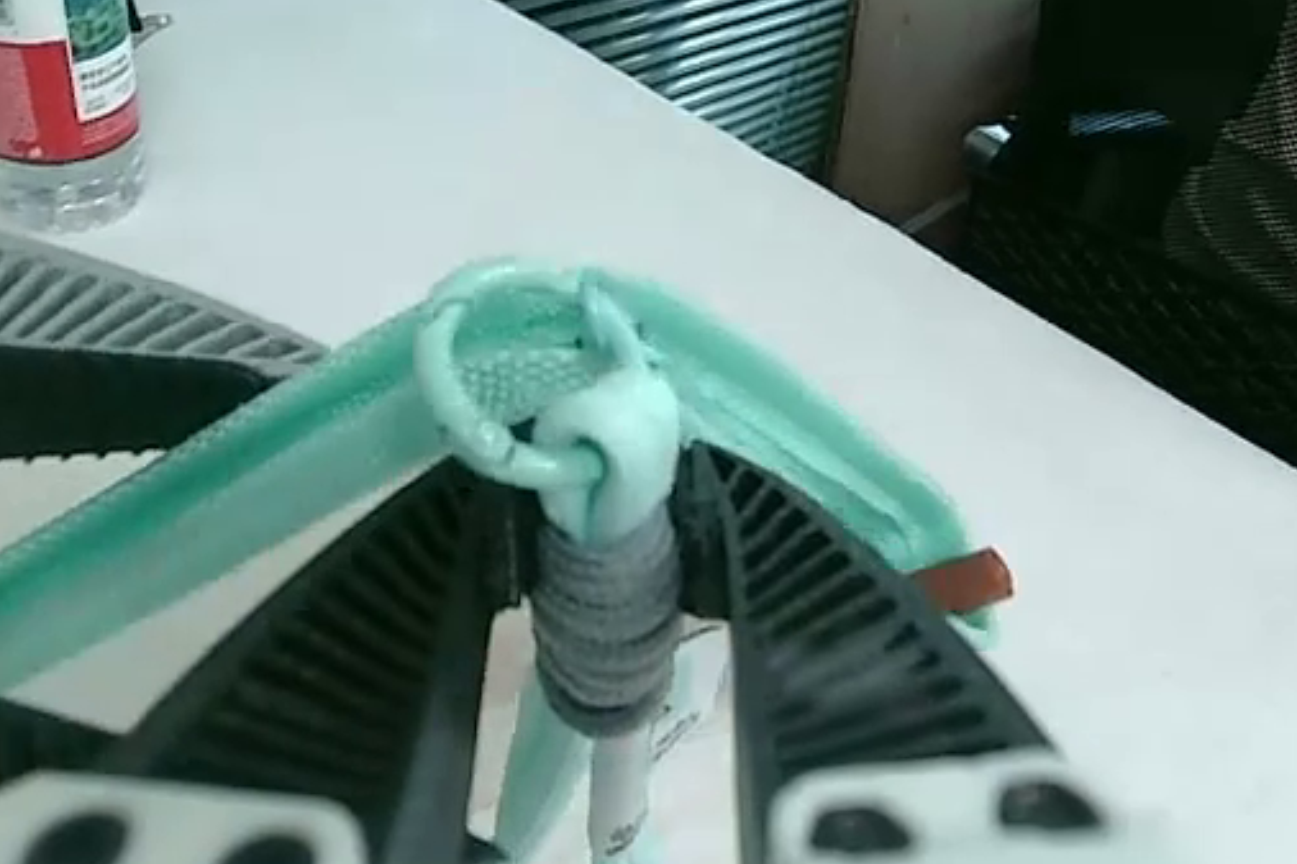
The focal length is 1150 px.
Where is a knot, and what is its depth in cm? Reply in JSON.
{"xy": [606, 616], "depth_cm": 12.3}
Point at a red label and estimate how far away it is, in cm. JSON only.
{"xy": [14, 83], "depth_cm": 42.3}
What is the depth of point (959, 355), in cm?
47.4
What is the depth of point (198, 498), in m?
0.135
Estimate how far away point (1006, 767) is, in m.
0.080
